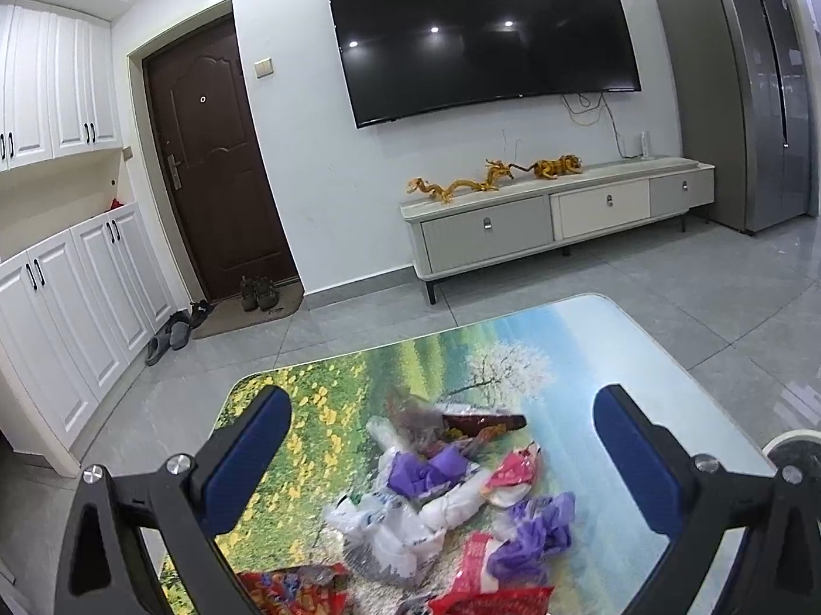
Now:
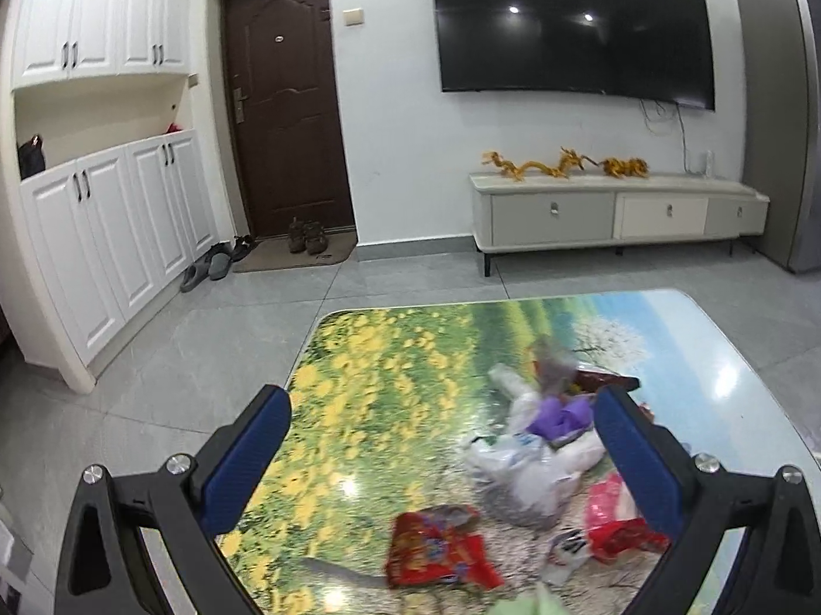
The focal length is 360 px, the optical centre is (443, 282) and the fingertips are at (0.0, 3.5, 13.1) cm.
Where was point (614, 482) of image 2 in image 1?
[478, 542]
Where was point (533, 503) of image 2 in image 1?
[387, 565]
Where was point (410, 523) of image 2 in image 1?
[255, 582]
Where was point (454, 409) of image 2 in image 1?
[337, 466]
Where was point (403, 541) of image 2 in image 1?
[257, 597]
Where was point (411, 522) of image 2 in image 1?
[255, 581]
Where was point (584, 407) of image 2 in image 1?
[451, 457]
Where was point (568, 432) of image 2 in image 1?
[431, 488]
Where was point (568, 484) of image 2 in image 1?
[427, 545]
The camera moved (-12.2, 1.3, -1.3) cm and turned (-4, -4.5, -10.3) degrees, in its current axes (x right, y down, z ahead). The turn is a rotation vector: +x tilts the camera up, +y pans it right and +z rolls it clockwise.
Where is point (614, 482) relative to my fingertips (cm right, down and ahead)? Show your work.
In image 1: (478, 542)
Lens distortion: too large to triangulate
Depth ≈ 22.1 cm
Right of the camera ≈ 13.0 cm
Down from the camera ≈ 15.3 cm
Offset = (right, down, depth) − fingertips = (13.0, 15.3, 22.1) − (0.0, 3.5, 13.1) = (13.0, 11.8, 9.0) cm
Between the fingers? no
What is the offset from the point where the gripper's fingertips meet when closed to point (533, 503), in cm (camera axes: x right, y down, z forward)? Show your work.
In image 1: (387, 565)
Lens distortion: too large to triangulate
Depth ≈ 22.2 cm
Right of the camera ≈ 6.6 cm
Down from the camera ≈ 16.2 cm
Offset = (right, down, depth) − fingertips = (6.6, 16.2, 22.2) − (0.0, 3.5, 13.1) = (6.6, 12.7, 9.1) cm
Between the fingers? no
